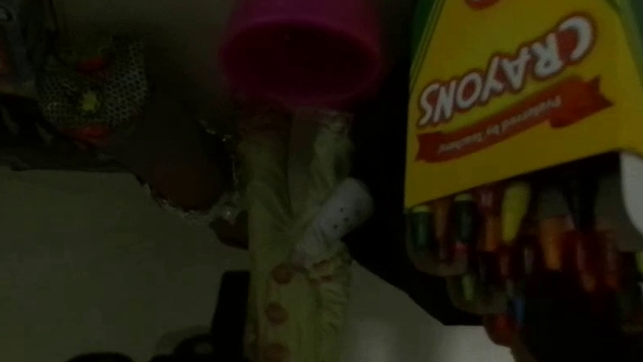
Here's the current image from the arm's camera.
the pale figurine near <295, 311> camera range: 0.28 meters
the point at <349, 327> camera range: 0.53 meters
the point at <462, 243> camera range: 0.19 meters
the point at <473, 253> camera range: 0.19 meters
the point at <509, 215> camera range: 0.17 meters
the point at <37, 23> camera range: 0.23 meters
